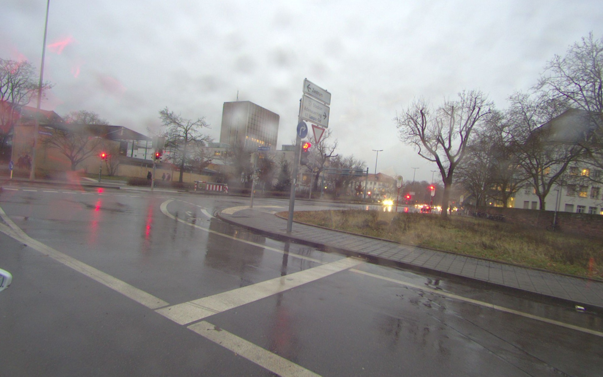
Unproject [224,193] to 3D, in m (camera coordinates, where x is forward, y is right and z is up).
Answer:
(31.67, -8.01, 0.33)

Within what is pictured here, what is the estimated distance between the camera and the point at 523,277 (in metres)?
7.83

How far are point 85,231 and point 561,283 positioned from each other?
11836 mm

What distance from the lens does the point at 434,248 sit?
1051cm

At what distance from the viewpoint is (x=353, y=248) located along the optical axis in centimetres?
923

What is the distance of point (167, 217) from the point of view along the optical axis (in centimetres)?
1173

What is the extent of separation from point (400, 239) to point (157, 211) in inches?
382

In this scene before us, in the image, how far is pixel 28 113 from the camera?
10339 mm

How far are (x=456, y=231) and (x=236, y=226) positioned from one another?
1047 centimetres

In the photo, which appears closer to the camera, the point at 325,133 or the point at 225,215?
the point at 325,133

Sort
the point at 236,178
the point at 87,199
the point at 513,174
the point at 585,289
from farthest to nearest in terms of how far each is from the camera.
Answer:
the point at 236,178 > the point at 513,174 > the point at 87,199 > the point at 585,289

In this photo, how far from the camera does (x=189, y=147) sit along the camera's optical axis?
49888mm

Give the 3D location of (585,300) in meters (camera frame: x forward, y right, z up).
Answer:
(6.48, 5.92, -2.07)

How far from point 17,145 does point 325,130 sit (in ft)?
34.3

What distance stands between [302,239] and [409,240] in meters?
4.33

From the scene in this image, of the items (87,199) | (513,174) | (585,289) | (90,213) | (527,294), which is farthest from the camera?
(513,174)

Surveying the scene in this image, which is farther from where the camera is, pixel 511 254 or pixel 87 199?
pixel 87 199

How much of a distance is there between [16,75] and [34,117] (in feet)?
11.6

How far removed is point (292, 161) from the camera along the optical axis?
11201mm

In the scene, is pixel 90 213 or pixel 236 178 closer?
pixel 90 213

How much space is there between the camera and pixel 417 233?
12539 millimetres

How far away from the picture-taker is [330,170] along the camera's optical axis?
240 feet

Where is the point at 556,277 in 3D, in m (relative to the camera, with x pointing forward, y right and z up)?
(8.34, 6.83, -2.08)
